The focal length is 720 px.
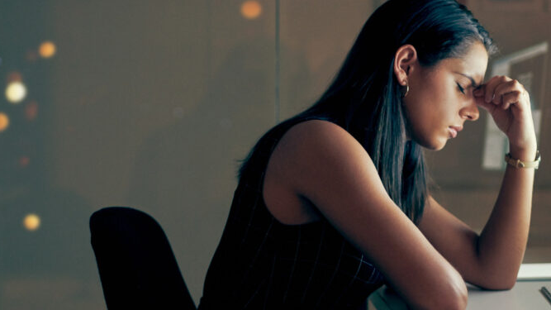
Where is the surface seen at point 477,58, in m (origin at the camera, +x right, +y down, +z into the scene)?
(0.38, -0.18, 1.33)

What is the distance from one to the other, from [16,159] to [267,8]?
3.01ft

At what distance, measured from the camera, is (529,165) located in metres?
1.39

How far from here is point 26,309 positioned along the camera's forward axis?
2379 millimetres

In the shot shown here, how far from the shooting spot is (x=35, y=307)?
2378 millimetres

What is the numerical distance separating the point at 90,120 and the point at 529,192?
1456 millimetres

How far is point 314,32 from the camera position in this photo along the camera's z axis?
230 cm

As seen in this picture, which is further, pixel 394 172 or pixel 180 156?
pixel 180 156

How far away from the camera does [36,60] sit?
235cm

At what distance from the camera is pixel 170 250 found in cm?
123

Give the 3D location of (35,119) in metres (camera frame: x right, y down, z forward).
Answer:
(-0.74, -0.11, 2.36)

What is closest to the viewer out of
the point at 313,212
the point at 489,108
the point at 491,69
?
the point at 313,212

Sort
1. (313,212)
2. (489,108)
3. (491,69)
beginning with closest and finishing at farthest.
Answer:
(313,212) < (489,108) < (491,69)

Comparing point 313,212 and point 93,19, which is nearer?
point 313,212

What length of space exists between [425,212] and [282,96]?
97 centimetres

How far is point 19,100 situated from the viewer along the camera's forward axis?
2.36 metres

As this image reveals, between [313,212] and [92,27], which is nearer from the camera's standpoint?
[313,212]

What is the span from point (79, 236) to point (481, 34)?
1514 millimetres

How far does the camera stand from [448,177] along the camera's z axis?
2.34m

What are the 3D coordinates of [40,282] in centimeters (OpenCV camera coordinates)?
(-74, 40, 237)

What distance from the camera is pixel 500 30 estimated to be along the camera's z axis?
90.7 inches

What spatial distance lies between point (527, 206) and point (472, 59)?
308 mm

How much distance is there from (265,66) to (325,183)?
126cm
